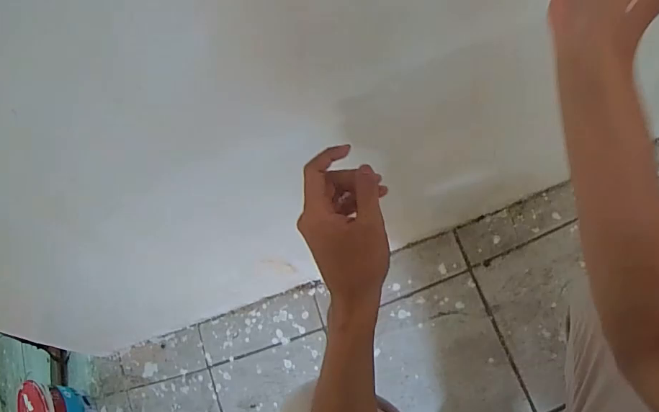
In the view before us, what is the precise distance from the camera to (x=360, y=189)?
0.362m

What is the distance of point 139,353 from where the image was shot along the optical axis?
1.009 m

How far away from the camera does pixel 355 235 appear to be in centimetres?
35.5

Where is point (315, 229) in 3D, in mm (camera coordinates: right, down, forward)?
(-12, 19, 364)

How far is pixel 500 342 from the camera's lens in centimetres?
71.4

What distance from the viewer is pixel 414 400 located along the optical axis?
735 mm

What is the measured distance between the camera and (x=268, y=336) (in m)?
0.897

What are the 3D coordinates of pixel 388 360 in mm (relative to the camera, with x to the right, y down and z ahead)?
(95, 286, 783)

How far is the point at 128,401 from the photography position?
980 millimetres

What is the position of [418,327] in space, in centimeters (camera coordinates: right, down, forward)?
(15.4, 22.4, 78.3)

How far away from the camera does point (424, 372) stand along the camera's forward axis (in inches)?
29.49

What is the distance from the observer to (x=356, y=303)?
36.0 centimetres
